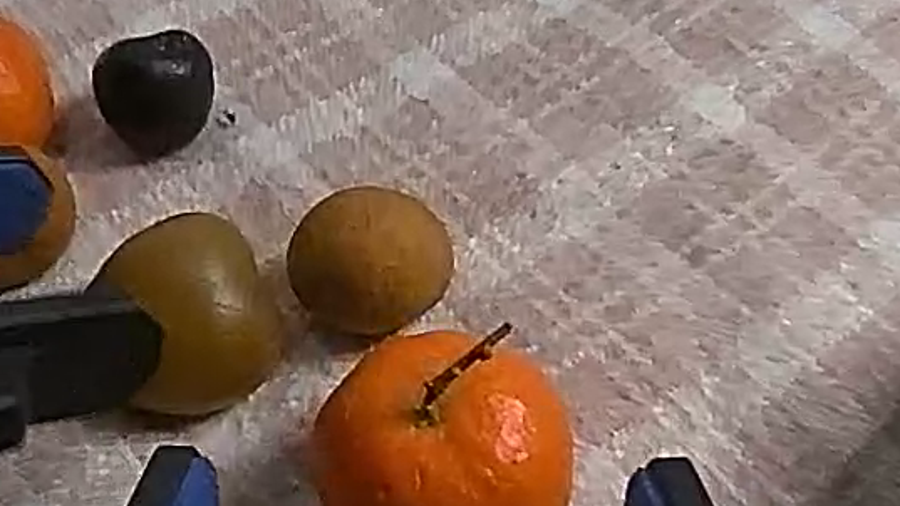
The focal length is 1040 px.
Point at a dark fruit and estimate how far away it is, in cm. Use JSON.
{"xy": [156, 84], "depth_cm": 20.2}
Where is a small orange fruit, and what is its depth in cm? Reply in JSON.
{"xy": [446, 441], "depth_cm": 13.2}
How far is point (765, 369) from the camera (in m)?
0.167
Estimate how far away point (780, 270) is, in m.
0.180
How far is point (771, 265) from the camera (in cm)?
18.1
